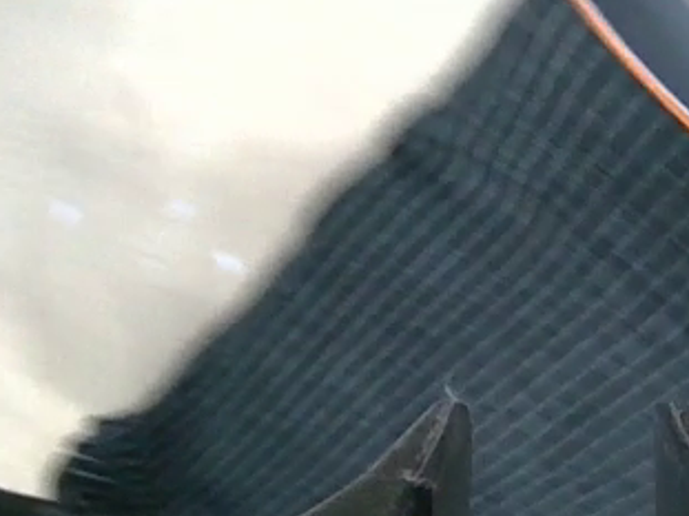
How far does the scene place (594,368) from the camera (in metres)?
0.209

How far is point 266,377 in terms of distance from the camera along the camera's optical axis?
272 millimetres

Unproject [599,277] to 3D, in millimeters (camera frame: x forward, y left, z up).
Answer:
(201, -54, -4)

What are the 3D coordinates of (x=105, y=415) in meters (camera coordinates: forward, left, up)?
(0.349, 0.078, -0.054)

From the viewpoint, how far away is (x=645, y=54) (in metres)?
0.176

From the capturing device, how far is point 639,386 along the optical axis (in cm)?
20.2

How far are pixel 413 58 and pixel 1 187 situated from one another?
0.594 ft

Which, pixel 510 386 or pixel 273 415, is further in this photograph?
pixel 273 415

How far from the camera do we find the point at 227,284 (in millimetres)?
295

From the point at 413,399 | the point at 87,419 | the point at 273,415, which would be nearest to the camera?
the point at 413,399

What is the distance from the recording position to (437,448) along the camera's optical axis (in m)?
0.117

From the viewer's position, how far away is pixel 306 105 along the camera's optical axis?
253 mm

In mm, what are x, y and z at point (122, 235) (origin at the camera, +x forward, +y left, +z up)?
(320, 65, 6)

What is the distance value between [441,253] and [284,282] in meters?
0.051

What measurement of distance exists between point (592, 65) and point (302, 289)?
0.099 m

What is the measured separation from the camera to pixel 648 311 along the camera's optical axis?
195 mm

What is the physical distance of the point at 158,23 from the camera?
279 millimetres

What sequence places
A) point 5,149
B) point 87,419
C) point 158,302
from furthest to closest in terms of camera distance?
1. point 87,419
2. point 5,149
3. point 158,302

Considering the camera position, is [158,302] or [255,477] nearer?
[255,477]

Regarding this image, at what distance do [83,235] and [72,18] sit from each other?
0.069 metres

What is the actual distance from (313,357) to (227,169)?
0.060m

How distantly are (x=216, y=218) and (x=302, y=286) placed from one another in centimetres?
5.1

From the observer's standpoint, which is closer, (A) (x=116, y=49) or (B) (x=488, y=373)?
(B) (x=488, y=373)
